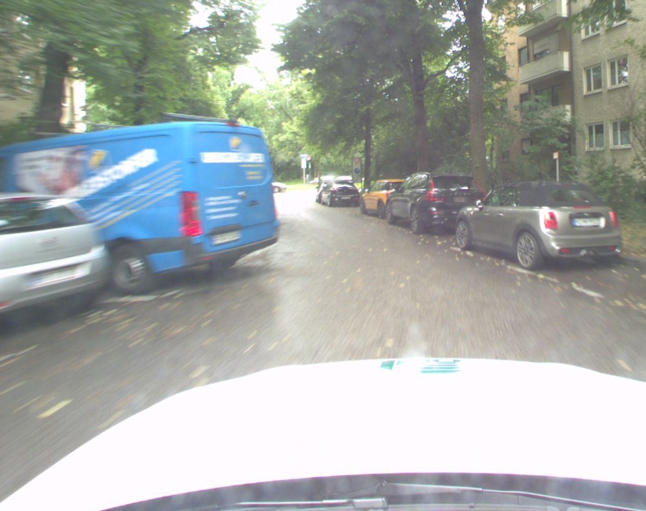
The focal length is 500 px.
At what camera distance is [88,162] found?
7.60 m

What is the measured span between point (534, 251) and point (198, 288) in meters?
4.99

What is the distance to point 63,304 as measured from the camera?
655 cm

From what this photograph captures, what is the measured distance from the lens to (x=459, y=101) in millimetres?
26584

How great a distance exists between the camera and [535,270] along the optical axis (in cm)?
750

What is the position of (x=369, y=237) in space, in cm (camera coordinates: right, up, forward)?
(120, 44, 1223)

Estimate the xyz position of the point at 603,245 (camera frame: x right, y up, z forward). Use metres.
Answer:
(4.53, 0.12, 7.41)

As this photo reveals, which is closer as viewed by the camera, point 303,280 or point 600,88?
point 303,280

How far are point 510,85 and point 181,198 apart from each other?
2381cm

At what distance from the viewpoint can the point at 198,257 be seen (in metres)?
7.00

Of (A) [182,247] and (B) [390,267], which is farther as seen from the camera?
(B) [390,267]

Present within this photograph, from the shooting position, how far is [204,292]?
282 inches

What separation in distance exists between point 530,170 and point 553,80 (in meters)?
9.78

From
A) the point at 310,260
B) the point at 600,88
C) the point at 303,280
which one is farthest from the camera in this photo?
the point at 600,88

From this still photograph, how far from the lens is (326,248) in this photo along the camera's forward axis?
10.7 metres

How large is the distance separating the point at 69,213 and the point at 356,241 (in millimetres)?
6437

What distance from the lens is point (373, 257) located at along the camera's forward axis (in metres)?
9.35

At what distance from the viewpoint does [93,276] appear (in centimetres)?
652

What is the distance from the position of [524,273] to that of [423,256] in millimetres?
2223

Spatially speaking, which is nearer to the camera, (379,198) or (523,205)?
(523,205)

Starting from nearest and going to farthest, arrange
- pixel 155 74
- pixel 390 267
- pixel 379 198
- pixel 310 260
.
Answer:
pixel 390 267 → pixel 310 260 → pixel 379 198 → pixel 155 74

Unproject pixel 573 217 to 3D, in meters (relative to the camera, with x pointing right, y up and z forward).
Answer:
(3.96, 0.54, 7.29)

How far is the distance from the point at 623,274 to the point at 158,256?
21.7 ft
